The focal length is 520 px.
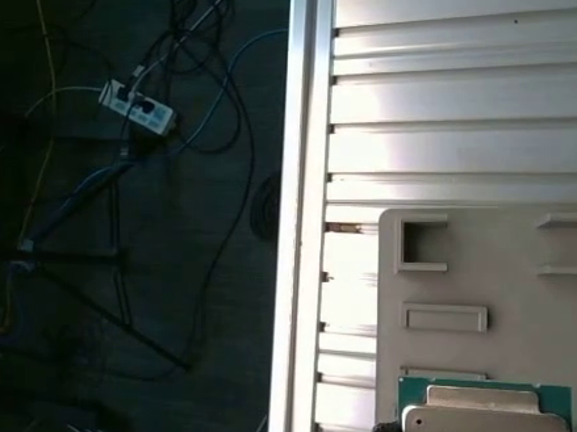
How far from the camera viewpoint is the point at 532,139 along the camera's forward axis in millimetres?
335

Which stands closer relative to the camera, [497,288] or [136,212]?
[497,288]

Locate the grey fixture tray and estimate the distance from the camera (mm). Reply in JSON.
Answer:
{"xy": [509, 281], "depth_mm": 314}

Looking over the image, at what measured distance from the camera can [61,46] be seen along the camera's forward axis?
55.89 inches

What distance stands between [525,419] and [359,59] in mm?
277

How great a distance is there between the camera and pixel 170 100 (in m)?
1.299

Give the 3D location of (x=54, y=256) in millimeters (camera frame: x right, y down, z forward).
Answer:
(-541, 93, 1160)

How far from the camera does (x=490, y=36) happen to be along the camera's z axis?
1.141 ft

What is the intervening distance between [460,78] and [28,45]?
145.6 centimetres

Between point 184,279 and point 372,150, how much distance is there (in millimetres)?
950

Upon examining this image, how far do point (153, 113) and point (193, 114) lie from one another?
0.363 feet

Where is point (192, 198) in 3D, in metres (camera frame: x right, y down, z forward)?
(-0.233, -0.041, 1.251)

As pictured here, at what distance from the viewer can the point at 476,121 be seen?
1.125ft

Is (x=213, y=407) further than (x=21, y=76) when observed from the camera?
No

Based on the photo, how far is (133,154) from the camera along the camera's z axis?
1.312 meters

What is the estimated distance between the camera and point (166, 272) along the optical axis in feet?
4.099

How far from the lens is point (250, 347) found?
117.1cm
